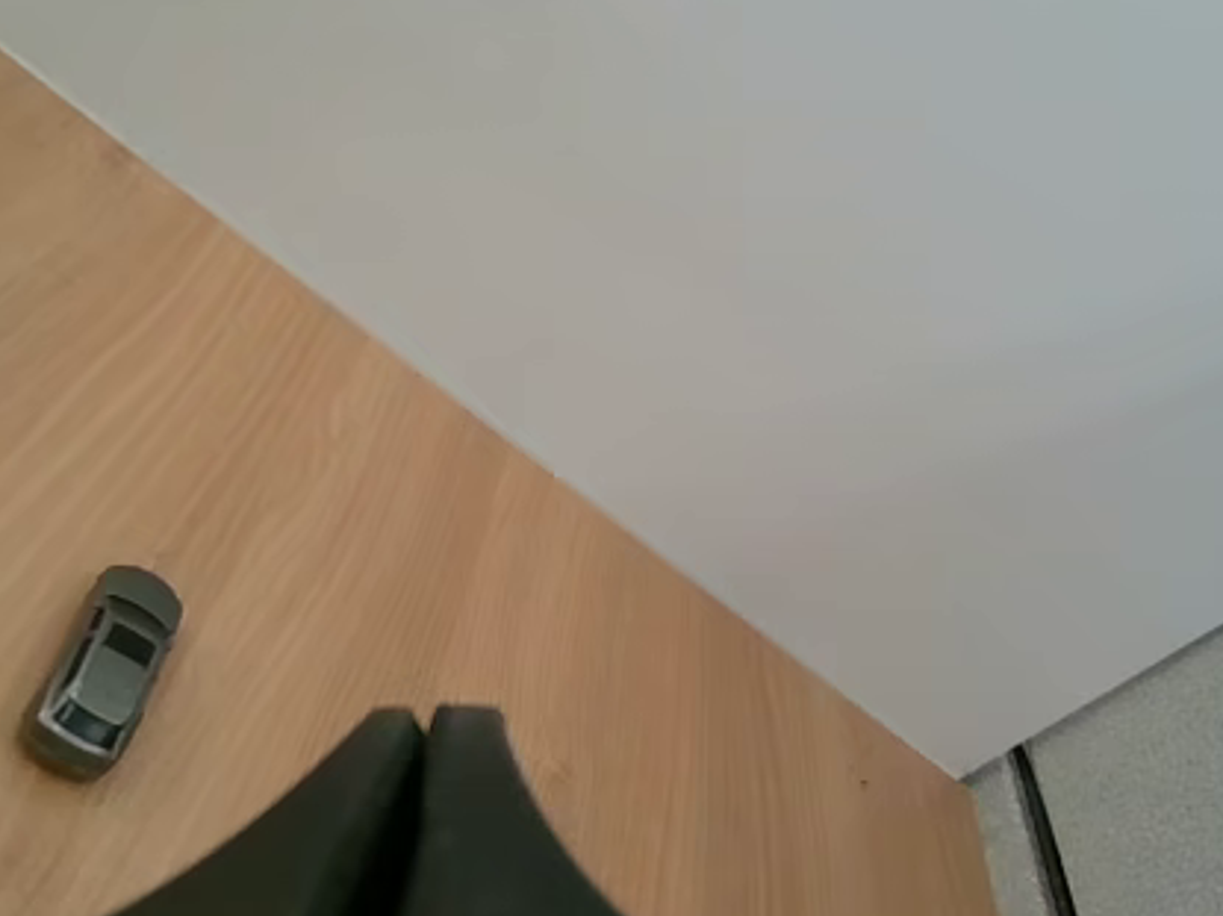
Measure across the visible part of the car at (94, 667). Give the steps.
Actual size ≈ 2.5 cm
Opposite edges: (62, 651), (149, 694)
Size in pixels = sqrt((149 - 62)^2 + (694 - 651)^2) = 97 px
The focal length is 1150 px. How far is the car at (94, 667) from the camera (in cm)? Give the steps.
Distance = focal length * actual size / size in pixels = 1150 * 2.5 / 97 = 29.6 cm
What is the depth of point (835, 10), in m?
0.420
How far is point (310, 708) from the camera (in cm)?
36.6
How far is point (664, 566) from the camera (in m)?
0.568
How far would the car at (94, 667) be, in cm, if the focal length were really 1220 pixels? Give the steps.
Distance = focal length * actual size / size in pixels = 1220 * 2.5 / 97 = 31.4 cm
